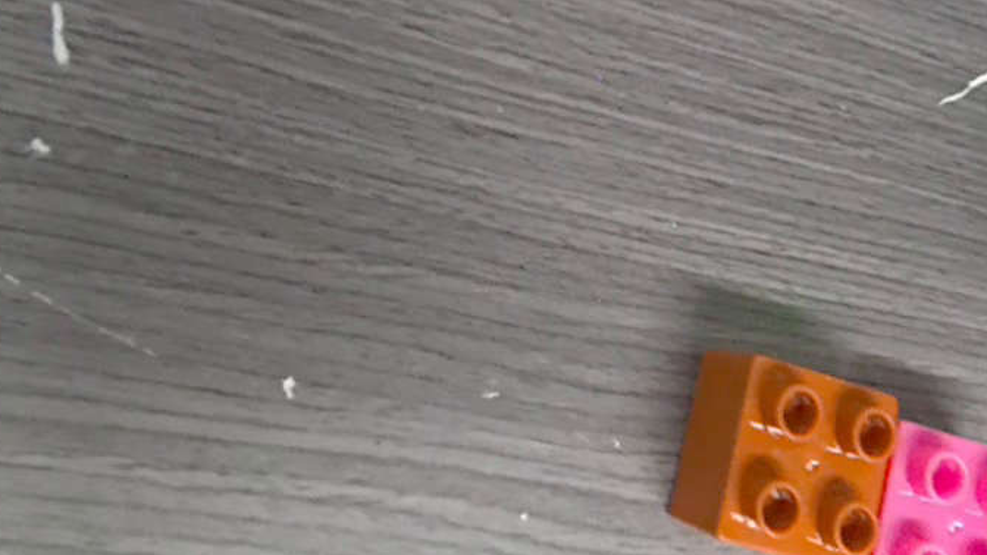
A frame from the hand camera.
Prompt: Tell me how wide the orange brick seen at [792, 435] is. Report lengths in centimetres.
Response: 4

